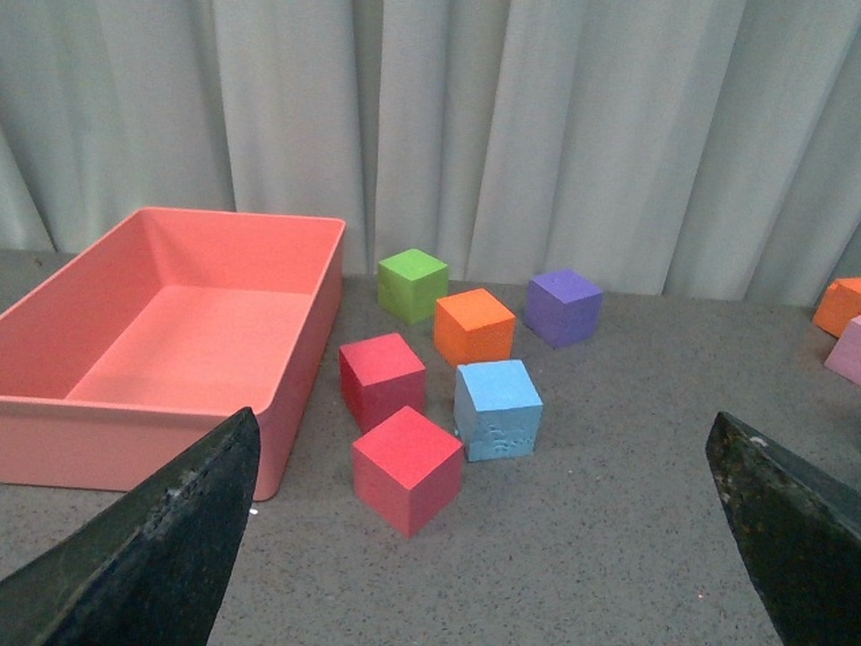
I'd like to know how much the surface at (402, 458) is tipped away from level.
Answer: Approximately 2 deg
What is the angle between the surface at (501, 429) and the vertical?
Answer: Approximately 2 deg
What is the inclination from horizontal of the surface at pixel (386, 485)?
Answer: Approximately 90 deg
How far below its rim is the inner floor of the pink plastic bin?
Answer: Approximately 0.099 metres
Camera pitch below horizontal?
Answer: Approximately 33 deg
